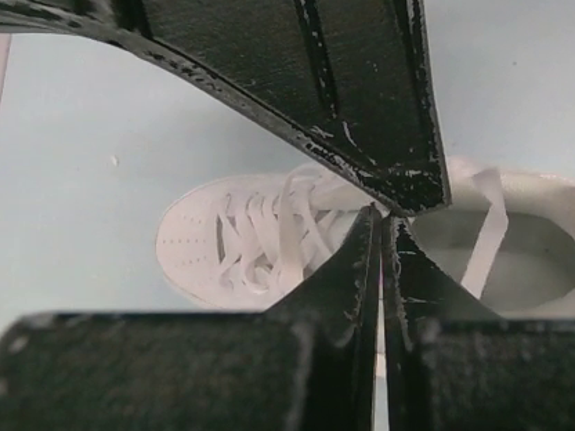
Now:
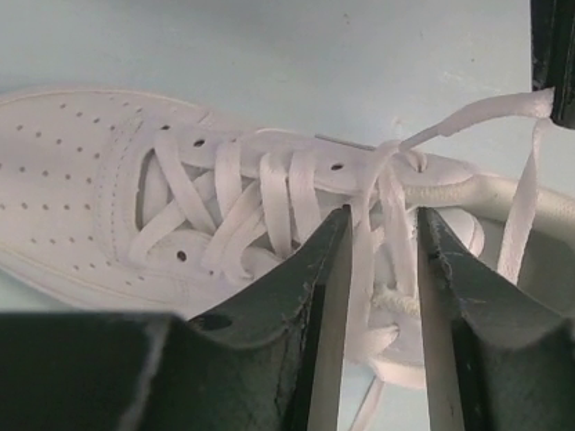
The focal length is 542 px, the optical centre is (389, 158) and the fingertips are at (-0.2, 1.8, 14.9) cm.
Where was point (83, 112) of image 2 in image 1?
[201, 199]
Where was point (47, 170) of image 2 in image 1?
[189, 239]
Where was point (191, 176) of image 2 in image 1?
[232, 224]
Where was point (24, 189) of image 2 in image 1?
[182, 253]
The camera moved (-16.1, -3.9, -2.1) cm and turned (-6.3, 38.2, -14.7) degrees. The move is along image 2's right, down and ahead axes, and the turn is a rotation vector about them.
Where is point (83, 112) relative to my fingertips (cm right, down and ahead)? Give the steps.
Match in image 1: (201, 199)
Lens distortion: small
Without the rotation = (201, 199) rotated by (6.3, -38.2, 14.7) degrees = (-452, -13)
Disparity in x = -452 − 83 = -535 px
Pixels from centre = -452 − 389 = -841 px
Depth = (focal length × move right − pixels from centre × move ahead) / disparity = (542 × (-16.1) − (-841) × (-2.1)) / (-535) = (-8726.2 − 1766.1) / (-535) = -10492.3 / (-535) = 19.6 cm
Right of the camera = (x − centre x) × depth / focal length = (83 − 389) × 19.6 / 542 = -11.1 cm
Down from the camera = (y − centre y) × depth / focal length = (112 − 158) × 19.6 / 542 = -1.7 cm
From the fingertips = (right, down, depth) − fingertips = (-11.1, -1.7, 19.6) − (-0.2, 1.8, 14.9) = (-10.9, -3.5, 4.7) cm
Would closing now pinch that exact spot? no
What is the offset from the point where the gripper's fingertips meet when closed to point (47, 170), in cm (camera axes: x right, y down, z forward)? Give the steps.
Match in image 1: (189, 239)
Lens distortion: small
Without the rotation = (189, 239) rotated by (6.3, -38.2, 14.7) degrees = (-507, 48)
Disparity in x = -507 − 47 = -554 px
Pixels from centre = -507 − 389 = -896 px
Depth = (focal length × move right − pixels from centre × move ahead) / disparity = (542 × (-16.1) − (-896) × (-2.1)) / (-554) = (-8726.2 − 1881.6) / (-554) = -10607.8 / (-554) = 19.1 cm
Right of the camera = (x − centre x) × depth / focal length = (47 − 389) × 19.1 / 542 = -12.1 cm
Down from the camera = (y − centre y) × depth / focal length = (170 − 158) × 19.1 / 542 = 0.4 cm
From the fingertips = (right, down, depth) − fingertips = (-12.1, 0.4, 19.1) − (-0.2, 1.8, 14.9) = (-11.9, -1.4, 4.2) cm
Would closing now pinch that exact spot? no
